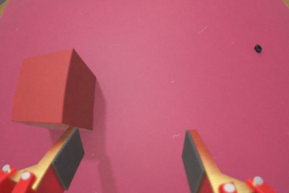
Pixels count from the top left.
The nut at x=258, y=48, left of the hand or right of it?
right
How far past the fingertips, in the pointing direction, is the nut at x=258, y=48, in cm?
8.7
